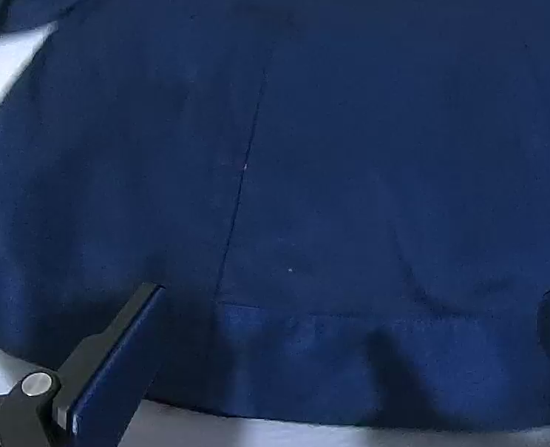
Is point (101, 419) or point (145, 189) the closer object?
point (101, 419)

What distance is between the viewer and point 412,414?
170 millimetres

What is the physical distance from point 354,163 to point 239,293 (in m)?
0.088

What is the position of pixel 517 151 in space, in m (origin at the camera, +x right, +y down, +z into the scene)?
(0.121, -0.034, 0.201)

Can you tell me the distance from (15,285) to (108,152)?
4.37 inches

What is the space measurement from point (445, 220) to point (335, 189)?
0.189ft

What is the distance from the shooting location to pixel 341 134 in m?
0.242

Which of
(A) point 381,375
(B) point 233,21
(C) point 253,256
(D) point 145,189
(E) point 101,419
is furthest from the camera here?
(B) point 233,21

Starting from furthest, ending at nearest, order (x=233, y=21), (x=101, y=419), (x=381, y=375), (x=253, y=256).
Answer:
(x=233, y=21), (x=253, y=256), (x=381, y=375), (x=101, y=419)

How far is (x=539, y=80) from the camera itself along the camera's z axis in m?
0.215

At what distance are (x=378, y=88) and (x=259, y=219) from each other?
103 millimetres

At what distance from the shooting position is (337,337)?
7.62 inches

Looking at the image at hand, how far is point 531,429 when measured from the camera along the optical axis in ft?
0.501

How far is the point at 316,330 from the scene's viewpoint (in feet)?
0.651

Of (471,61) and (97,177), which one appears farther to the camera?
(97,177)

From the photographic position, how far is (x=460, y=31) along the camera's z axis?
10.07 inches

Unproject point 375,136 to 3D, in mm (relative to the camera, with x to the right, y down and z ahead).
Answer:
(53, -46, 233)

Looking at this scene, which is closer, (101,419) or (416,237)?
(101,419)

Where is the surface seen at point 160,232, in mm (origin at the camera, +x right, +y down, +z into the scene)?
(-65, 6, 252)

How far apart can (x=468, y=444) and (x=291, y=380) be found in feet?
0.264

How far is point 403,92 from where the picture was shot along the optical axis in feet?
0.794

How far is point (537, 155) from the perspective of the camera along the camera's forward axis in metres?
0.195

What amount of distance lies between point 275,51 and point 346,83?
0.069m
